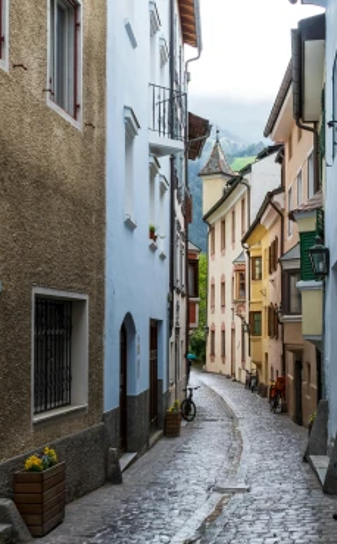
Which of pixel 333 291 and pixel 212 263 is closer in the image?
pixel 333 291

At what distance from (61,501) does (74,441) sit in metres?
1.65

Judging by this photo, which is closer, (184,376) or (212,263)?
(184,376)

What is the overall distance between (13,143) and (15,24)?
1.16 m

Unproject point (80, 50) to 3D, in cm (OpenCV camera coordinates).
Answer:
(-108, -271, 1115)

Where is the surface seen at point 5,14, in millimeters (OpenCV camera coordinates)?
(-1513, -2389, 8448)

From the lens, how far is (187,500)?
10.7 m

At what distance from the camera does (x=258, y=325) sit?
38.3m

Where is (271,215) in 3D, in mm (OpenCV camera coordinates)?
(3711, -2005, 32152)

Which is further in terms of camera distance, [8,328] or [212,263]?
[212,263]

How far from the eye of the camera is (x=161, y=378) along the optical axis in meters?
20.4

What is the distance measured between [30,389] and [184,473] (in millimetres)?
4946

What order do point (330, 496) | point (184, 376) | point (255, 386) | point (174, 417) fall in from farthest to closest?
point (255, 386)
point (184, 376)
point (174, 417)
point (330, 496)

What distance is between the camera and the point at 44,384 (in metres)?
9.97

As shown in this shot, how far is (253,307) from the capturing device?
39540 millimetres

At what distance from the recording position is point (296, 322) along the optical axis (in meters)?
24.6

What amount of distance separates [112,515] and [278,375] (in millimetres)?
22151

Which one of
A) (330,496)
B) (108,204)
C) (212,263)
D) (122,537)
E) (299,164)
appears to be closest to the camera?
(122,537)

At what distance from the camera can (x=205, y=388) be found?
135ft

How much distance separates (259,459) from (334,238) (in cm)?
438

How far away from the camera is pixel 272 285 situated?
1278 inches

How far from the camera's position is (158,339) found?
67.4ft

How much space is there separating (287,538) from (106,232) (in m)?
5.77
